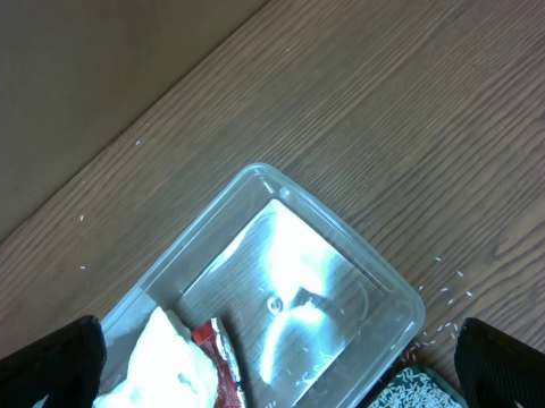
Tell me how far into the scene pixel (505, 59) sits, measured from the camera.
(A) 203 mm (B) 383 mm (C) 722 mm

B

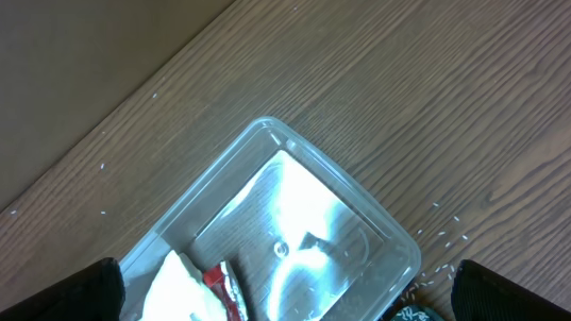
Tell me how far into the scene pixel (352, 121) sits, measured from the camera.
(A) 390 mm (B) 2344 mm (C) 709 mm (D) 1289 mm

A

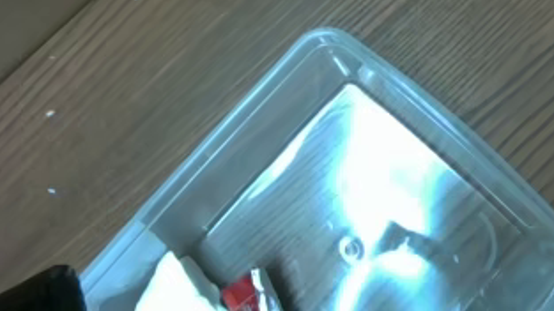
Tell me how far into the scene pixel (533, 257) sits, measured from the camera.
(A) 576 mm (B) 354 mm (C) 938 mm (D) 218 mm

B

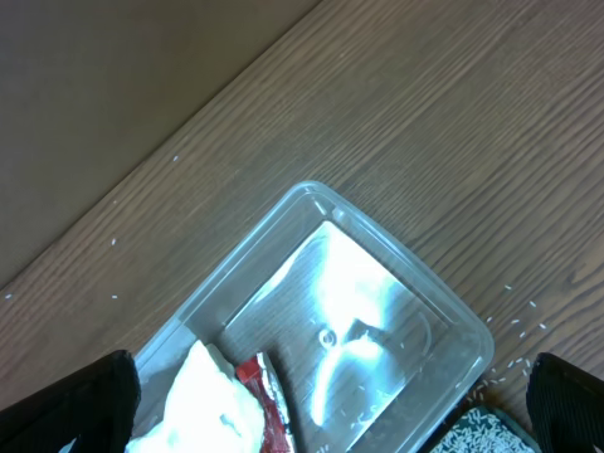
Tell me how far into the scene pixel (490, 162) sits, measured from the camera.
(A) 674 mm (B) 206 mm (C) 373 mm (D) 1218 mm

C

